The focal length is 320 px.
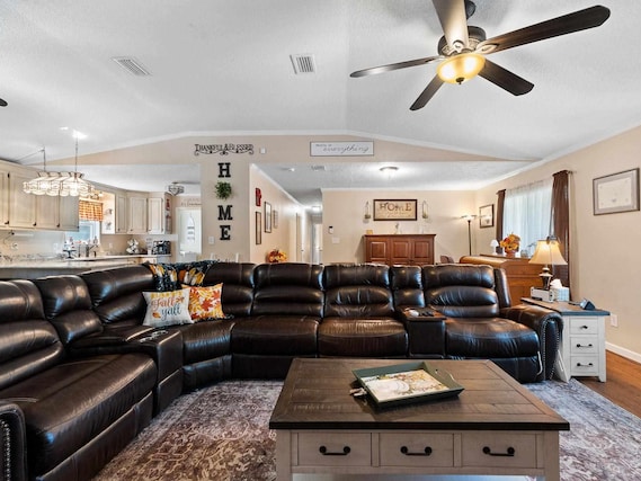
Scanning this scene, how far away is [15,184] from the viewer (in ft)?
16.0

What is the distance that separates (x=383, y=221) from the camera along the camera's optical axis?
728 cm

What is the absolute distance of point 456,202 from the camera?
7147 millimetres

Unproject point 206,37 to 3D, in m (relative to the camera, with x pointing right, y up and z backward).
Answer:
(-0.90, 1.62, -2.59)

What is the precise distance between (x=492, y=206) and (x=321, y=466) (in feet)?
20.2

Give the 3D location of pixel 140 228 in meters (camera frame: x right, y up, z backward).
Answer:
(-4.15, 0.29, -7.54)

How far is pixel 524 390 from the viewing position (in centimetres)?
156

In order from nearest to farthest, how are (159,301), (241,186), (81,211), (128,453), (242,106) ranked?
(128,453) < (159,301) < (242,106) < (241,186) < (81,211)

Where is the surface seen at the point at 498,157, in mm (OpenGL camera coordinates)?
(2648, 1239, -4614)

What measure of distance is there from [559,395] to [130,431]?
9.95 feet

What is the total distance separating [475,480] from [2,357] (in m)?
2.51

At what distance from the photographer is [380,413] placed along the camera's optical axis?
4.47 feet

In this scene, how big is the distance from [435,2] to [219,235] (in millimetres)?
3913

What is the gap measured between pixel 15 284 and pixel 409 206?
663 centimetres

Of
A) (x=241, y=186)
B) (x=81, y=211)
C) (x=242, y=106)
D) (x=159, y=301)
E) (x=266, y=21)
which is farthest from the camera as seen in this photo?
(x=81, y=211)

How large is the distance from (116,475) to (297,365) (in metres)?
1.05

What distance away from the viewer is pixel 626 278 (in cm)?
321

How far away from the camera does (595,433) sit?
193cm

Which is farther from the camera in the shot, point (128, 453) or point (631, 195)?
point (631, 195)

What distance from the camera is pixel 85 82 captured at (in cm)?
326

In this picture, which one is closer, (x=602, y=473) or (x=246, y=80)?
(x=602, y=473)

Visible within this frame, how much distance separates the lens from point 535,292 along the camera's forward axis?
337 cm

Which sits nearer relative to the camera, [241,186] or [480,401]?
[480,401]
